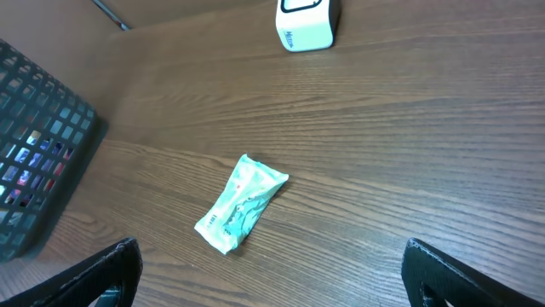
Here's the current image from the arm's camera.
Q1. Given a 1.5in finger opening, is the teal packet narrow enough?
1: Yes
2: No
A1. 2

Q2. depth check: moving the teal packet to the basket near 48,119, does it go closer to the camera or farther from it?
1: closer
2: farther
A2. 2

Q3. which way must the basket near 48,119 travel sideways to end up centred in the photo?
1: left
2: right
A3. 2

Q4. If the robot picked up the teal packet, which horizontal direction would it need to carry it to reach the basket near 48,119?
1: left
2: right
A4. 1

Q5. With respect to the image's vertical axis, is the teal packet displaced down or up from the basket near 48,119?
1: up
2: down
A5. 2

